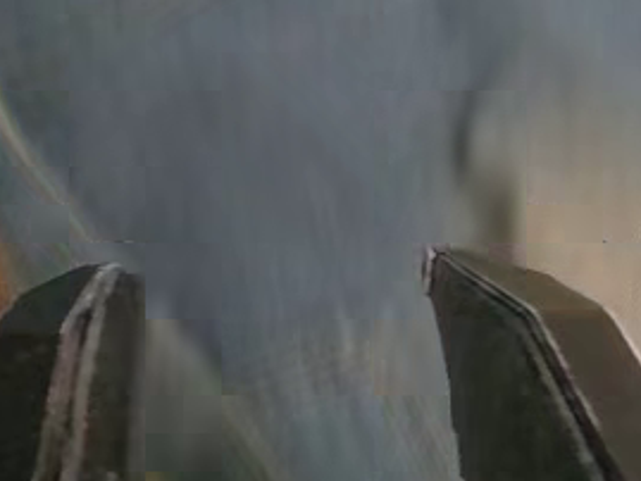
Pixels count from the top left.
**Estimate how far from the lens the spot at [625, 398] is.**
The spot at [625, 398] sits about 7.0 cm away.

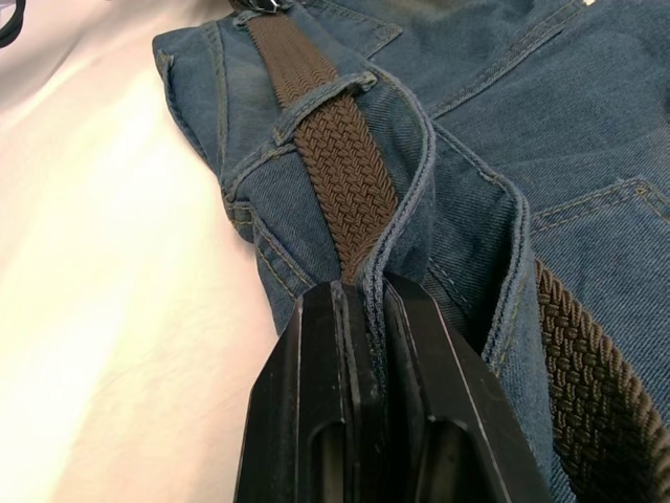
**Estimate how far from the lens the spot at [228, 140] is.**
The spot at [228, 140] sits about 19.5 cm away.

